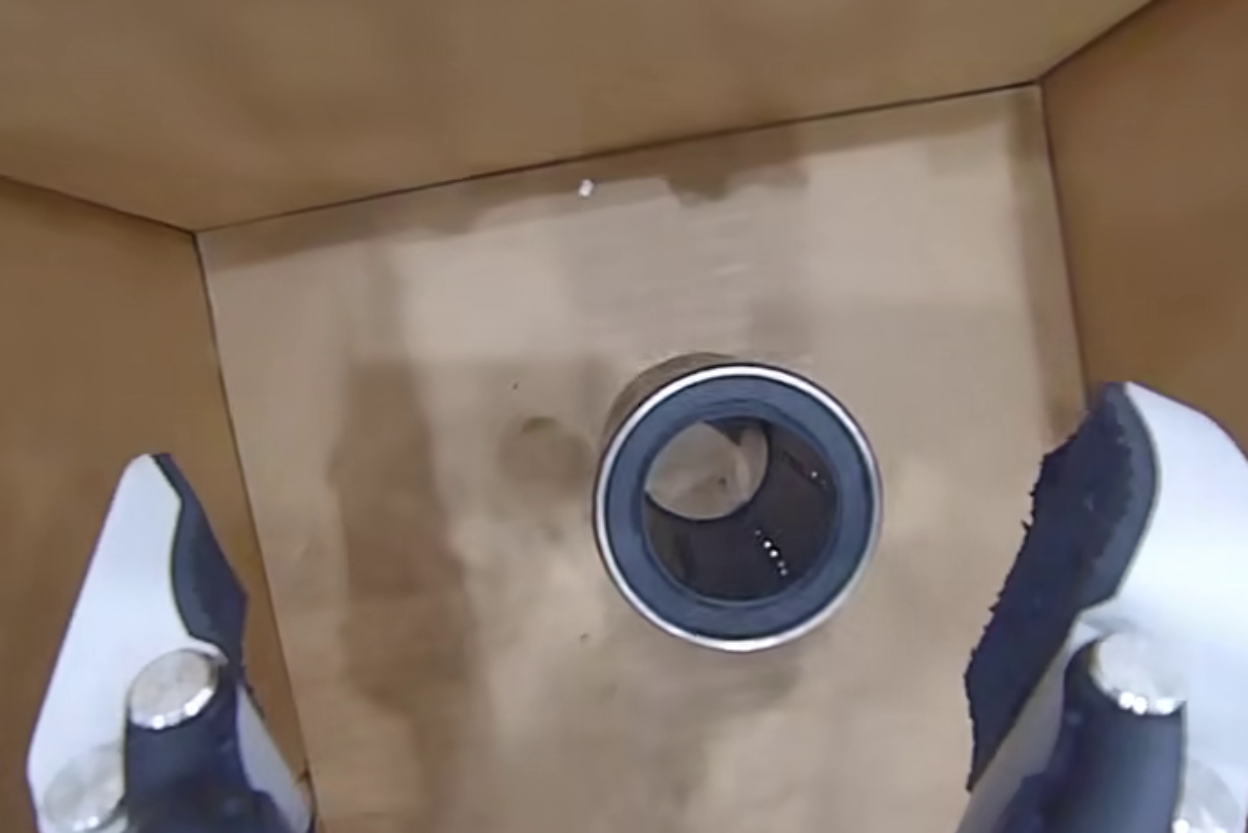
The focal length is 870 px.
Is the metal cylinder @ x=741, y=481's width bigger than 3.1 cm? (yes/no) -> Yes.
